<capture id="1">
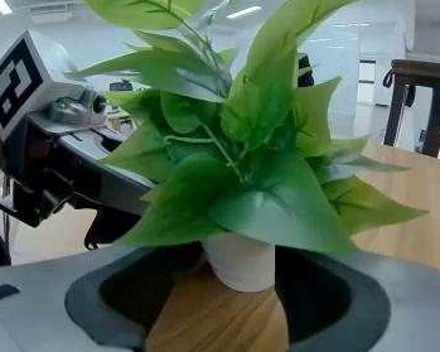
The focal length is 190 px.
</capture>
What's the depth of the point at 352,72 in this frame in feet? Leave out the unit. 11.8
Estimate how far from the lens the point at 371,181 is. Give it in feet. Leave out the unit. 1.1
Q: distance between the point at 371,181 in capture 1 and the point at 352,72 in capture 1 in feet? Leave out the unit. 16.4
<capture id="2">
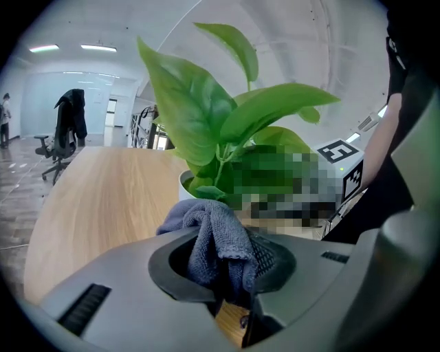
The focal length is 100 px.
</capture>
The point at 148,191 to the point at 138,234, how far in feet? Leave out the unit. 0.4
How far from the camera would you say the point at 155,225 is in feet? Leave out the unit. 0.5
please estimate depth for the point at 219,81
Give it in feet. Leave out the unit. 11.9
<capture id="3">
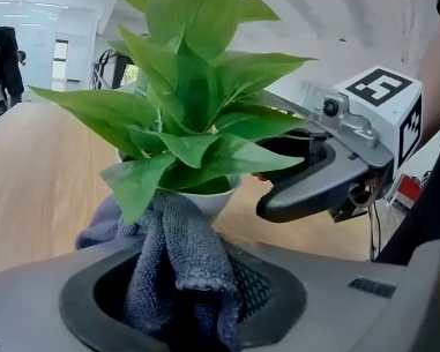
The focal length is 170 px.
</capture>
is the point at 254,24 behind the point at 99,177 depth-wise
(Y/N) Y.
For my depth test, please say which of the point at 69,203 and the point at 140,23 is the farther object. point at 140,23
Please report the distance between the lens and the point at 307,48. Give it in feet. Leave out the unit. 15.5
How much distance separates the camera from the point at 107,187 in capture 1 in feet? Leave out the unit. 0.4
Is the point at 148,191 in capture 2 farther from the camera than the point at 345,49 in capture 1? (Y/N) N.
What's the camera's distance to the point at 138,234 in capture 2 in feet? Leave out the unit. 0.4
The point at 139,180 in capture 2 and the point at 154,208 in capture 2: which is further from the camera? point at 139,180 in capture 2
